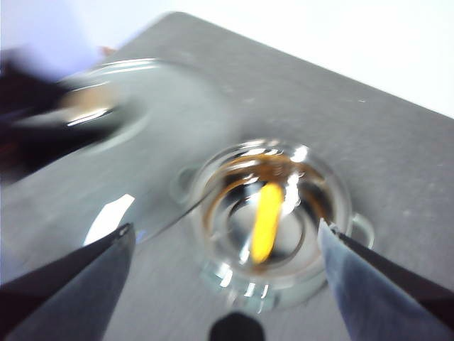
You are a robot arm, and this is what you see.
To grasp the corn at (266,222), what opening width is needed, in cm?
3.9 centimetres
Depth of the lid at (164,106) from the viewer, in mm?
769 millimetres
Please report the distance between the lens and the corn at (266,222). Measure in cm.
49.6 centimetres
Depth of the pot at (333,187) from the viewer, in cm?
47.1 centimetres
